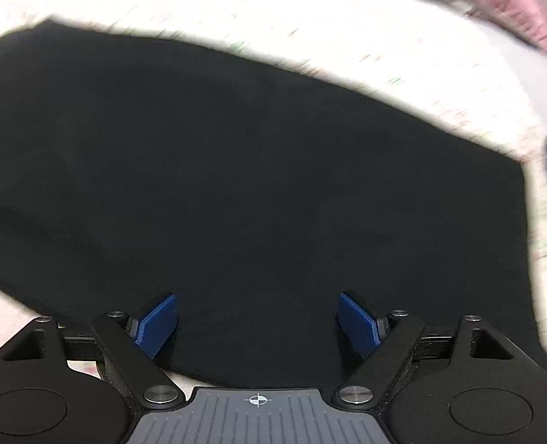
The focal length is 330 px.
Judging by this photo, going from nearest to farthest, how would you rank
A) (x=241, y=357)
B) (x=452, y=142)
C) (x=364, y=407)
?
1. (x=364, y=407)
2. (x=241, y=357)
3. (x=452, y=142)

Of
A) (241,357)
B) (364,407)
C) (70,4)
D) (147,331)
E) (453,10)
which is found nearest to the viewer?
(364,407)

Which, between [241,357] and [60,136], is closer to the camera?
[241,357]

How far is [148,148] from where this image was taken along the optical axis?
19.5cm

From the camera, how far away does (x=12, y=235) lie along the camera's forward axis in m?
0.155

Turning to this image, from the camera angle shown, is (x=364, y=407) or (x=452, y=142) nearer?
(x=364, y=407)

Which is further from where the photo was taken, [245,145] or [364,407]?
[245,145]

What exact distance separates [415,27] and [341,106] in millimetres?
312

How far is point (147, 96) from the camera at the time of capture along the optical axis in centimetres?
22.1

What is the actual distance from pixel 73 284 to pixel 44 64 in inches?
9.37

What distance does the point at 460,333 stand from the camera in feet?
0.254

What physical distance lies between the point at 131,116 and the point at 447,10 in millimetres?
691

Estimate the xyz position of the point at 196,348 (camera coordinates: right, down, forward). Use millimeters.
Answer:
(-35, 59, 144)

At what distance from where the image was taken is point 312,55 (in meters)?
0.291

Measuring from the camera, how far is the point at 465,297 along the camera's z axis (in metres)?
0.166

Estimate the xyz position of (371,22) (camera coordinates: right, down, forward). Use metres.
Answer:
(0.137, -0.275, 0.386)

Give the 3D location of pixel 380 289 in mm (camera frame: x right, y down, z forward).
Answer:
(56, 36, 167)

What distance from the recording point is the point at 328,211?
0.185m

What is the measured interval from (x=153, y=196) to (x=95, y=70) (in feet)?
0.518

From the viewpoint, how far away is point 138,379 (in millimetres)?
61

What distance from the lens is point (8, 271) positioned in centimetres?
14.5

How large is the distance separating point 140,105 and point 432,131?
0.226 metres

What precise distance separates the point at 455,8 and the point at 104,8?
0.709m
